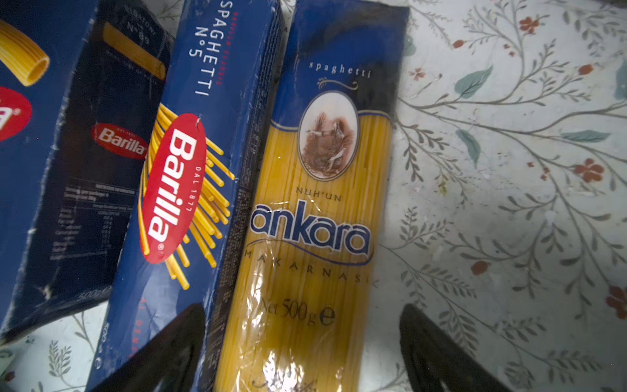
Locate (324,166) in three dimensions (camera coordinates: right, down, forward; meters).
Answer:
(0.014, -0.014, 0.138)

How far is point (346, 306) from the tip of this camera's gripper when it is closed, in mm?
47

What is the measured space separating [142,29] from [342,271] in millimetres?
204

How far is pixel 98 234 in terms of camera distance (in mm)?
126

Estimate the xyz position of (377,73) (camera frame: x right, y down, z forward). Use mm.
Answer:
(50, -73, 145)

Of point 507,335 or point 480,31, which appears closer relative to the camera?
point 507,335

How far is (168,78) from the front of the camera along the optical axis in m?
0.14

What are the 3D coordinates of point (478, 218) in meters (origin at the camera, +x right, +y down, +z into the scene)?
(0.118, 0.017, 0.146)

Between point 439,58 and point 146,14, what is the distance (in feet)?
0.71

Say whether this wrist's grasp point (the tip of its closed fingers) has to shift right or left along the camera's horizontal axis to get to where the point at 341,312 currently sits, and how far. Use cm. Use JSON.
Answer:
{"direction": "right", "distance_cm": 2.4}

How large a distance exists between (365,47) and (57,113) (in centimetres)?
17.7

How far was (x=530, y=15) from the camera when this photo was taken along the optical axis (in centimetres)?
16.3

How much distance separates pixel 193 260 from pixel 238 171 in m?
0.05

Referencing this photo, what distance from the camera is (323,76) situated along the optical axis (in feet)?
0.48

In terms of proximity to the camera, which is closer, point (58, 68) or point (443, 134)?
point (58, 68)

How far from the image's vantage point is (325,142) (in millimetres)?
140

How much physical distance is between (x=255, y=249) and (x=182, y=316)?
0.06m

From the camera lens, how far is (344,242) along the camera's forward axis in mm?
133

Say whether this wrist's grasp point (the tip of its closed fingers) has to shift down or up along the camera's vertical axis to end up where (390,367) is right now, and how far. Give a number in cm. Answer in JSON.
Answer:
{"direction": "down", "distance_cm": 5.4}

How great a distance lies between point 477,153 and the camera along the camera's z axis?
15.2 cm

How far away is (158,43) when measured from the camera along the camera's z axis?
166 millimetres

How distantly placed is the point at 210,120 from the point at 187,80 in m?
0.03

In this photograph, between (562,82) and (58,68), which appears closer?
(58,68)

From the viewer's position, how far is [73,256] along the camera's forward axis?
0.12 m

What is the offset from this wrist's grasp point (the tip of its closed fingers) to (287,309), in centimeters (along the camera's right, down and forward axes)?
(-0.7, 1.4, 3.4)
